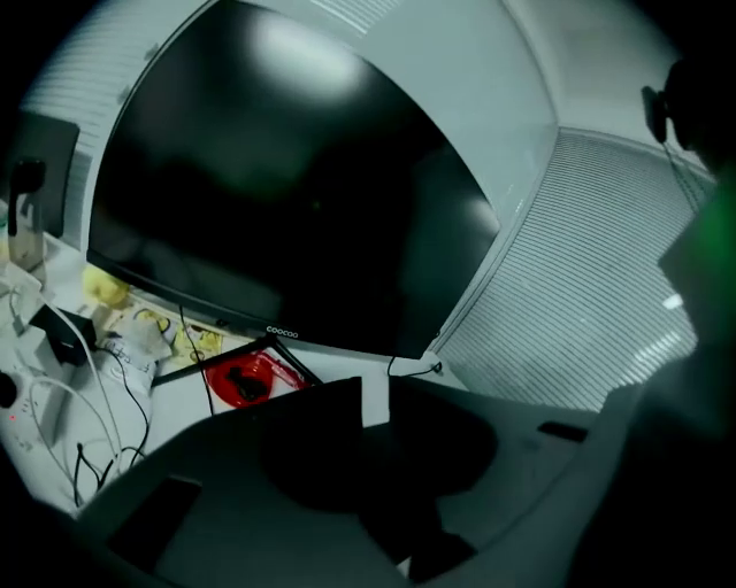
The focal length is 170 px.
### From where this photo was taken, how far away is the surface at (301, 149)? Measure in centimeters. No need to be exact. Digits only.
14

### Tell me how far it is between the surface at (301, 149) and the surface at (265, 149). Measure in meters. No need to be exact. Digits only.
0.04

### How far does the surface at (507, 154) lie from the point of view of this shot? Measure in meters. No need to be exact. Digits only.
0.45

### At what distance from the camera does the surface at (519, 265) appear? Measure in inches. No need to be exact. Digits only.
25

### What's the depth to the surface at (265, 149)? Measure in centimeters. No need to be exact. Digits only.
13

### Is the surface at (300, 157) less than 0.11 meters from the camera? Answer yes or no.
No.

